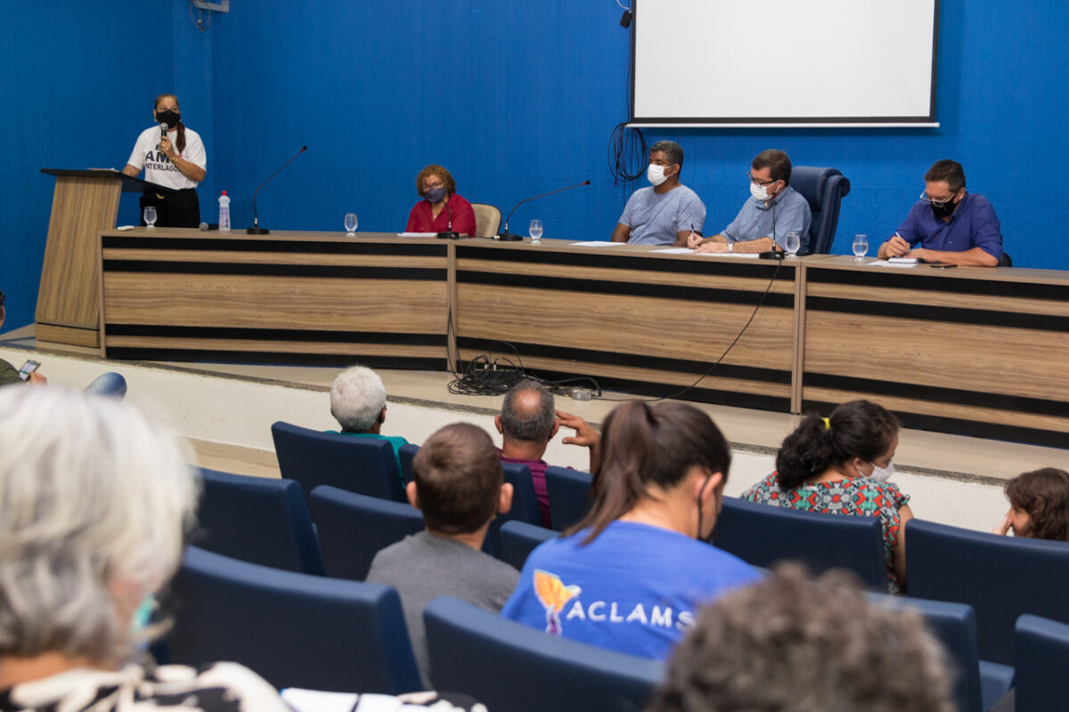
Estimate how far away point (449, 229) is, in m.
5.613
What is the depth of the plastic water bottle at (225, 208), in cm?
568.8
